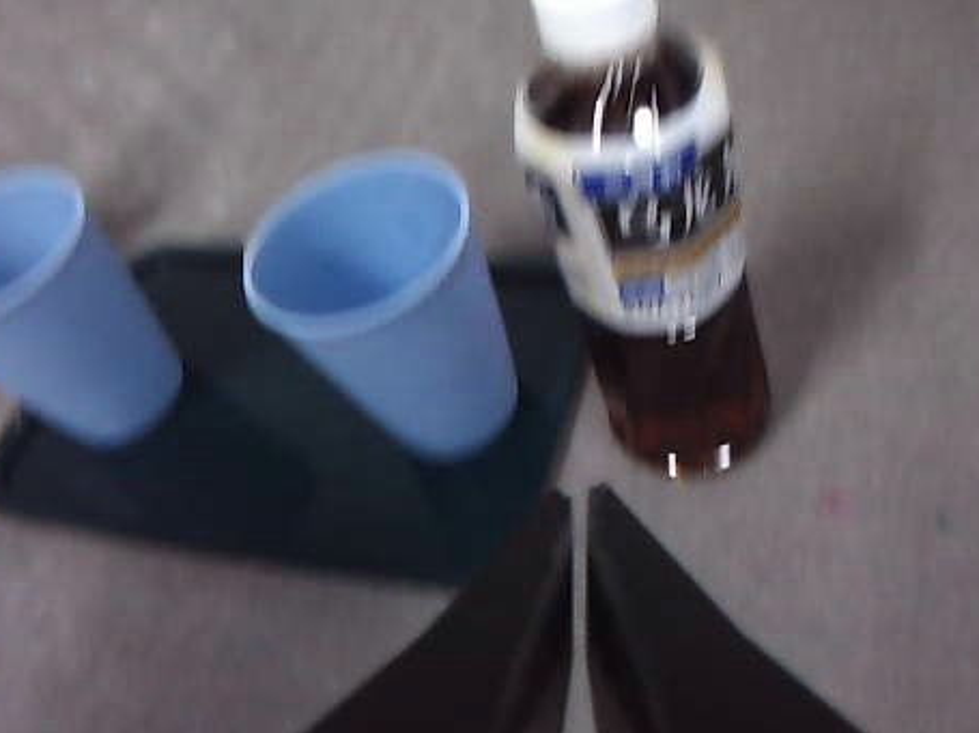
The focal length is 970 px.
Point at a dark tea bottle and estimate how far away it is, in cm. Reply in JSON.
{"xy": [622, 112], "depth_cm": 25.0}
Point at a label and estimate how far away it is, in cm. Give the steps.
Pixel: (640, 209)
Edge pixels: (548, 226), (736, 186)
Apparent size = sqrt((736 - 548)^2 + (226 - 186)^2) = 192 px
True size ≈ 5.5 cm
Distance from the camera = focal length * true size / apparent size = 970 * 5.5 / 192 = 27.8 cm
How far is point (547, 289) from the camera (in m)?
0.448
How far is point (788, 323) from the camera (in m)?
0.411
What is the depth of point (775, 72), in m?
0.512
